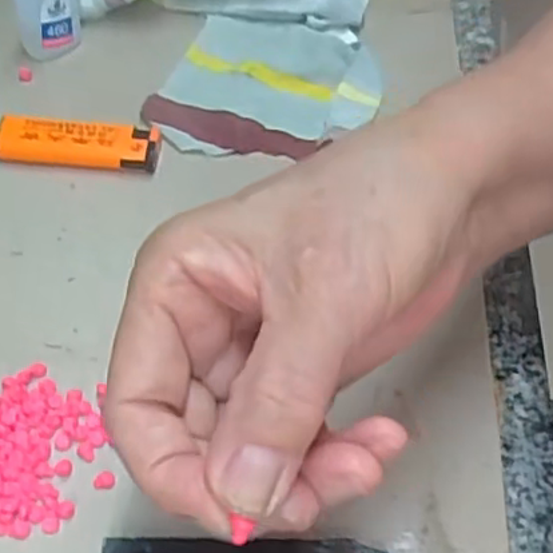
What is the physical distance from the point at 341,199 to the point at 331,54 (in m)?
0.275

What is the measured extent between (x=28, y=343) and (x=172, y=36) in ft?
0.767

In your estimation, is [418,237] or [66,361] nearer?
[418,237]

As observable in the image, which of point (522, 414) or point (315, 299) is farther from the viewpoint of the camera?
point (522, 414)

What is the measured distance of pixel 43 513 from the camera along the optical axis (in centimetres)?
27.8

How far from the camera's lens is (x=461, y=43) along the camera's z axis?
498 millimetres

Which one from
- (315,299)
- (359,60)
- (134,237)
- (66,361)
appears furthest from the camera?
(359,60)

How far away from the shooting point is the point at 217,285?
0.190 m

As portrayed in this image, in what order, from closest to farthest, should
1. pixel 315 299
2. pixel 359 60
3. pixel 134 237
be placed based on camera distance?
pixel 315 299 < pixel 134 237 < pixel 359 60

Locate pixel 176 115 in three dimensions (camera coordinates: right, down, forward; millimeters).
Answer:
(-53, -84, 422)

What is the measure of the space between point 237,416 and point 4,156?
0.278 meters

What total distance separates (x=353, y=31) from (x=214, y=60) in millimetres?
86

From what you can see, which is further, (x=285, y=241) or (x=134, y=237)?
(x=134, y=237)

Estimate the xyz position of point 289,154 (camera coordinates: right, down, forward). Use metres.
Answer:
(0.006, -0.062, 0.410)

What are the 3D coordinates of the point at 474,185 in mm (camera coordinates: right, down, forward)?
(52, -24, 213)

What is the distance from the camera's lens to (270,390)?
0.165 meters

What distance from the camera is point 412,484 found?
29.5cm

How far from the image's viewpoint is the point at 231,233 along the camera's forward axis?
195mm

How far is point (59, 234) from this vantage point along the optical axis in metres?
0.373

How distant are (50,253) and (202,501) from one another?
22.8cm

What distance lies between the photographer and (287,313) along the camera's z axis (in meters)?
0.177

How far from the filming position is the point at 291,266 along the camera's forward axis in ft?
0.601
